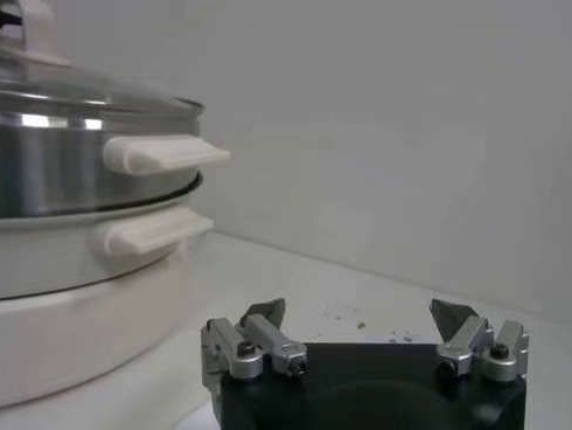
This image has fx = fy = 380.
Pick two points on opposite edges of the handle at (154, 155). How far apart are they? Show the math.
True span: about 9.1 cm
Opposite edges: (103, 155), (229, 155)
Span in the image = 229 - 103 = 126 px
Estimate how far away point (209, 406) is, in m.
0.27
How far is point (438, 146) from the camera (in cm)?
52.9
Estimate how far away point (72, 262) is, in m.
0.26
